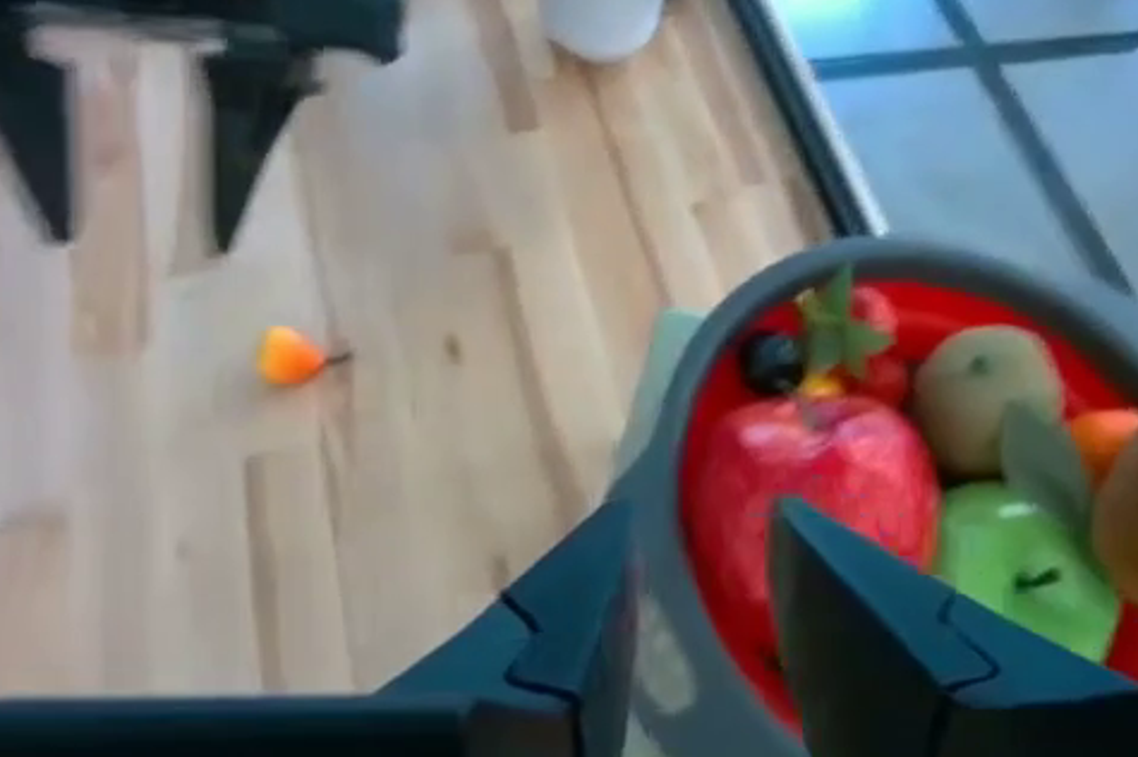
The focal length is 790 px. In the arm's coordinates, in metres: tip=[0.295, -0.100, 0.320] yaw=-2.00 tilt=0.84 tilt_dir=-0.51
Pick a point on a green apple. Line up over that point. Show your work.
Green apple: at (1012, 568)
Going straight down, the gripper lands at: (609, 734)
Gap right in the picture ≈ 0.118 m
Gap up in the picture ≈ 0.034 m
Picture right, in the arm's axes = (cos(yaw), sin(yaw)) = (cos(-2.00), sin(-2.00)) = (-0.416, -0.909)
Picture up, in the arm's axes = (-sin(yaw), cos(yaw)) = (0.909, -0.416)
Move = gap right * picture right + gap up * picture up = 0.118 * (-0.416, -0.909) + 0.034 * (0.909, -0.416) = (-0.018, -0.121) m
Goal = tip + move = (0.295, -0.100) + (-0.018, -0.121) = (0.277, -0.221) m
Length of the move = sqrt((-0.018)^2 + (-0.121)^2) = 0.122 m
Already lined up (within 0.02 m)? 0.122 >= 0.02, so no
